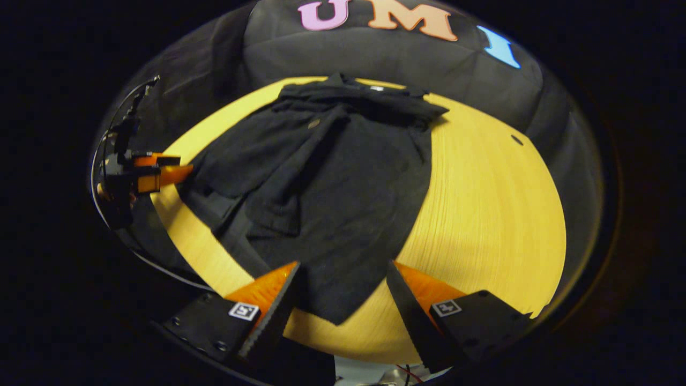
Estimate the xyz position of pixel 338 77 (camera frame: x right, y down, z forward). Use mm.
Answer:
(2, -506, 437)

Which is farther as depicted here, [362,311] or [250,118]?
[250,118]

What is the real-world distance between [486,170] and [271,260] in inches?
14.62

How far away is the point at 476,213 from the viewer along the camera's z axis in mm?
184

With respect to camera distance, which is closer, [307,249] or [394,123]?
[307,249]

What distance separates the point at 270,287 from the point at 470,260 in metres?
0.202

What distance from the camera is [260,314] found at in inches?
2.75

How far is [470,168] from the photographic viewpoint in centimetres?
23.4

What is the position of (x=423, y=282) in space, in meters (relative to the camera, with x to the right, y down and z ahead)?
(0.058, 0.056, 0.101)

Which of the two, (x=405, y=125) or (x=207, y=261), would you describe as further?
(x=405, y=125)

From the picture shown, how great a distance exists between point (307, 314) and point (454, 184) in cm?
26.1

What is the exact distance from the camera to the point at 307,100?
0.310 m

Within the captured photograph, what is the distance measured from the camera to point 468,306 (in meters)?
0.059

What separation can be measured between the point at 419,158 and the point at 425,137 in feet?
0.252

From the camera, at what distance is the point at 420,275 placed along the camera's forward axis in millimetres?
111

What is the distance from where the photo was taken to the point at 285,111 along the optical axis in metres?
0.309

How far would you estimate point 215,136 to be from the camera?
11.92 inches
